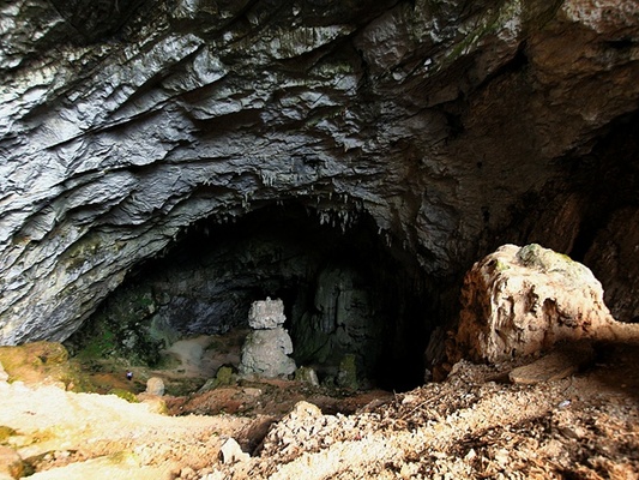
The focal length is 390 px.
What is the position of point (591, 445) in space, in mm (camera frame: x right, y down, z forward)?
(1441, 1090, 2127)

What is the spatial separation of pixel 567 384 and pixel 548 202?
5512 mm

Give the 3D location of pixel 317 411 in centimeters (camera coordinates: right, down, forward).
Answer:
(-2, 144, 332)

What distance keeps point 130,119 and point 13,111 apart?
1.47 metres

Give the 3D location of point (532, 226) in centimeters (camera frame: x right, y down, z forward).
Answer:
(404, -26, 758)

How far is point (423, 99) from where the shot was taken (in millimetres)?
7158

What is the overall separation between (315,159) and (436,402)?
6.25 meters

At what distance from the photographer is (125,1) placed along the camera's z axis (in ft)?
14.1

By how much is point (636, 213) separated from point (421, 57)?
3.98 m

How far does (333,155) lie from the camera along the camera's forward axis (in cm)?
850

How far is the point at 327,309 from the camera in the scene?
45.7 ft

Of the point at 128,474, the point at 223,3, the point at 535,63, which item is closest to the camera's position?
the point at 128,474

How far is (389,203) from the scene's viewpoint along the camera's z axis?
9886 mm

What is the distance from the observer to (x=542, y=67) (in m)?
6.07

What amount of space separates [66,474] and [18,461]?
42cm

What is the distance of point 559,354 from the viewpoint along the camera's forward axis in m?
3.44

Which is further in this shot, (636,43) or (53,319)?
(53,319)

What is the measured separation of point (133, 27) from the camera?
465 centimetres

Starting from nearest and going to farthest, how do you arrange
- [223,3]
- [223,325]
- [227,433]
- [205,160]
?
[227,433] < [223,3] < [205,160] < [223,325]

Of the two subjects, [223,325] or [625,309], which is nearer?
[625,309]

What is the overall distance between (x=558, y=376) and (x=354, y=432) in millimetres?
1641

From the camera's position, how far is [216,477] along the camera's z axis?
236cm
